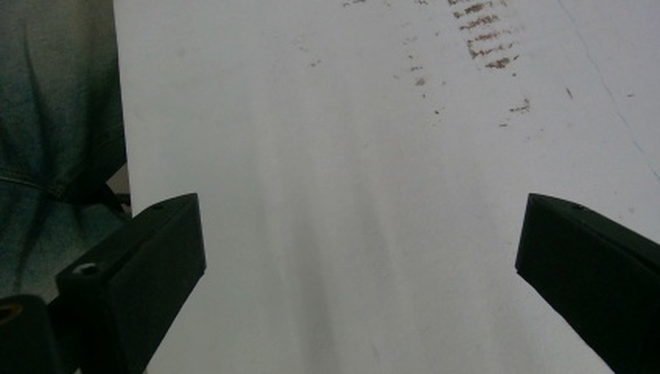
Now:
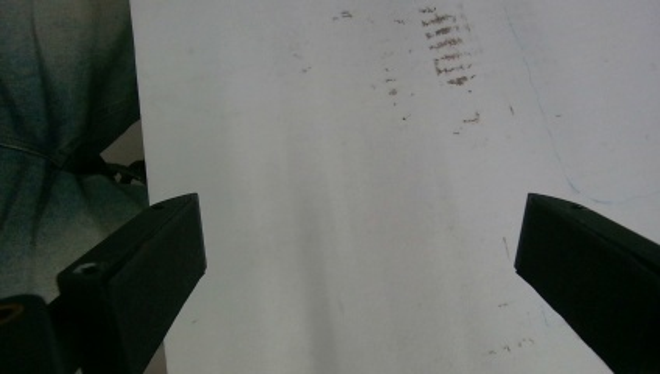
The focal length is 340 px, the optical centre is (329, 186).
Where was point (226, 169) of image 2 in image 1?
[225, 185]
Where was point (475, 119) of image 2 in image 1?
[525, 106]
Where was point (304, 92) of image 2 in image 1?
[314, 89]
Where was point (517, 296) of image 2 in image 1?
hidden
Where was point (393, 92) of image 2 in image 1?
[420, 82]
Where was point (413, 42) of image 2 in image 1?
[439, 24]
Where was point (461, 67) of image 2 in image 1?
[500, 48]
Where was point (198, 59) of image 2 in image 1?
[190, 61]
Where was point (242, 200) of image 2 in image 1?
[244, 221]
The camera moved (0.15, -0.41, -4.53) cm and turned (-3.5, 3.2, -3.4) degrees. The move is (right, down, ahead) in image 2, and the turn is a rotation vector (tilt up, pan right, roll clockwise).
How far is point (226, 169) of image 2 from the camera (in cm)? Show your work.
In image 1: (225, 185)
Lens distortion: small
Corrected for the turn = (225, 185) rotated by (3.5, -3.2, 3.4) degrees = (204, 157)
Disparity in x = 204 − 226 = -22 px
Pixels from centre = 204 − 329 = -125 px
Depth = (focal length × move right − pixels from centre × move ahead) ÷ disparity = (340 × 0.15 − (-125) × (-4.53)) ÷ (-22) = (51 − 566.25) ÷ (-22) = -515.25 ÷ (-22) = 23.4 cm
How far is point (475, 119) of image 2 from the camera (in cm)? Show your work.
In image 1: (525, 106)
Lens distortion: small
Corrected for the turn = (525, 106) rotated by (3.5, -3.2, 3.4) degrees = (508, 98)
Disparity in x = 508 − 475 = 33 px
Pixels from centre = 508 − 329 = 179 px
Depth = (focal length × move right − pixels from centre × move ahead) ÷ disparity = (340 × 0.15 − 179 × (-4.53)) ÷ 33 = (51 − (-810.87)) ÷ 33 = 861.87 ÷ 33 = 26.1 cm
